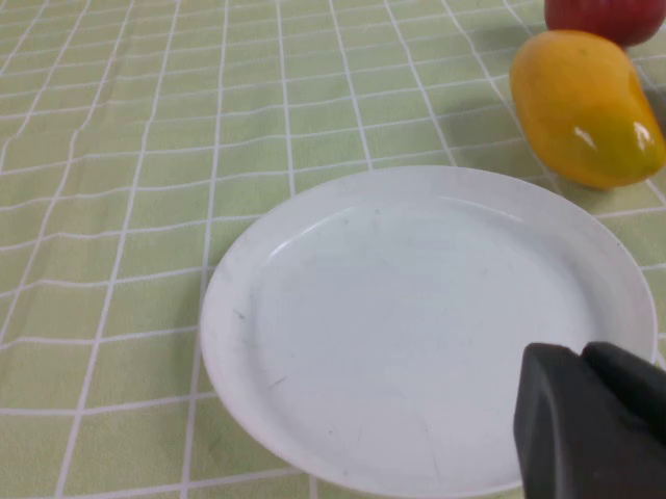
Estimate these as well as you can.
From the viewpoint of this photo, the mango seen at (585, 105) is 0.306 meters away.
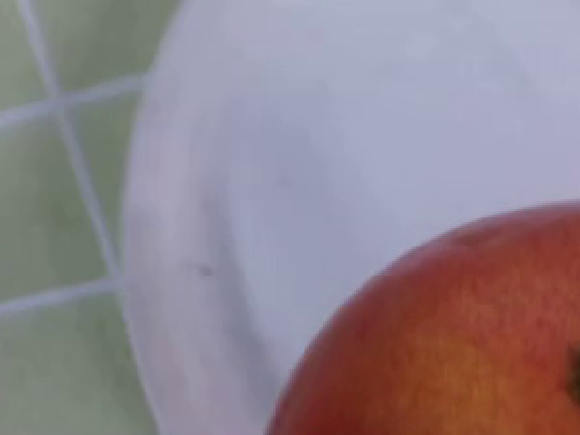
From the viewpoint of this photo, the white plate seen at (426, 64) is 0.227 meters away.
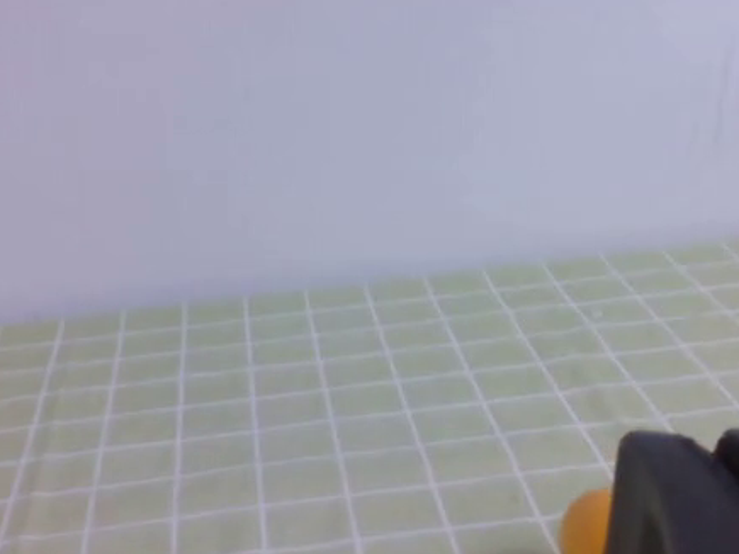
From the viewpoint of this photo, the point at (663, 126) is 0.812 meters away.
